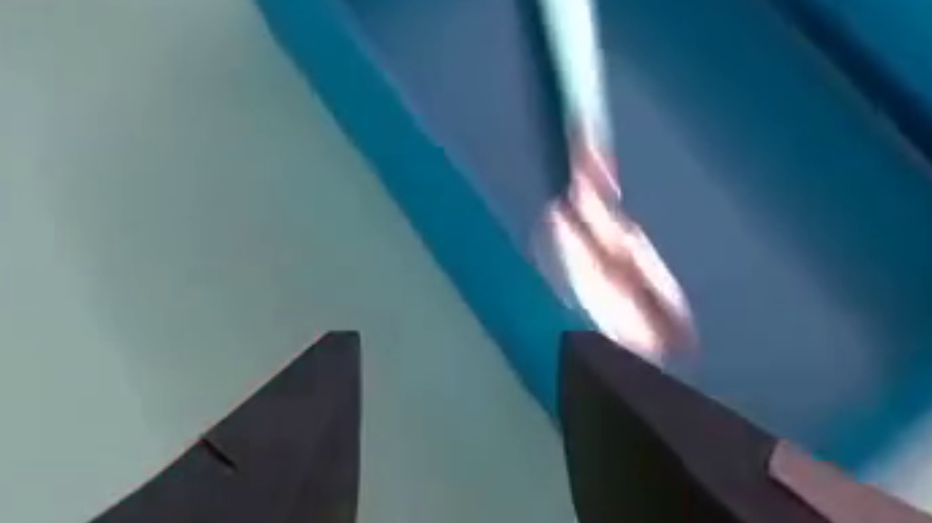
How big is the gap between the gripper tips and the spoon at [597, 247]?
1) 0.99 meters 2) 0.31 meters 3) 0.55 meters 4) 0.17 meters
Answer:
4)
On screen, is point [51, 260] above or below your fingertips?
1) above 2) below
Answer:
1)
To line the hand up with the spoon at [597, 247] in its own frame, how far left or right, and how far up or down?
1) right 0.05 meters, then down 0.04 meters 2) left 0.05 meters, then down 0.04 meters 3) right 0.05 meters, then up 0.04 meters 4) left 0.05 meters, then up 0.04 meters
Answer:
1)
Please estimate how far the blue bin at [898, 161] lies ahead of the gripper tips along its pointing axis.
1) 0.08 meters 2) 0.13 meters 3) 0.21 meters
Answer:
3)
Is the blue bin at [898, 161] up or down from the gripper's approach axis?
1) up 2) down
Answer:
2)
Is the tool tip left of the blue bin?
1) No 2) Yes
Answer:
2)
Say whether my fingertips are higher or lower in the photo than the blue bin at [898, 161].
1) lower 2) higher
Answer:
1)
